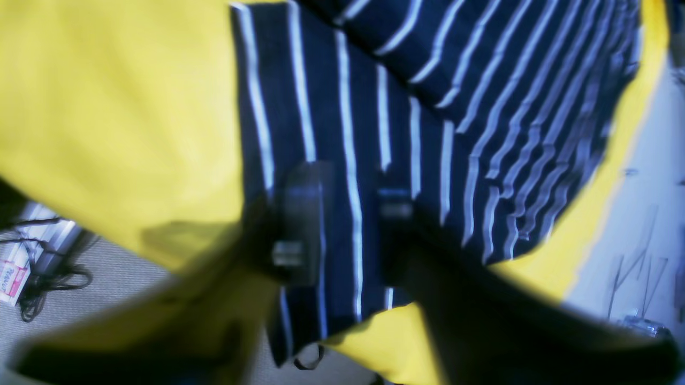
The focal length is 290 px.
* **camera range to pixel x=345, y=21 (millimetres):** 165
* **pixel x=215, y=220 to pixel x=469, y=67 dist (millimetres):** 203
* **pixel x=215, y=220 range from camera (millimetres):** 152
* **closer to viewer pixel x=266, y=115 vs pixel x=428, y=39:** pixel x=266, y=115
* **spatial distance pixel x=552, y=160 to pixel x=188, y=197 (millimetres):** 318
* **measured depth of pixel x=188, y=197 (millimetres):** 144
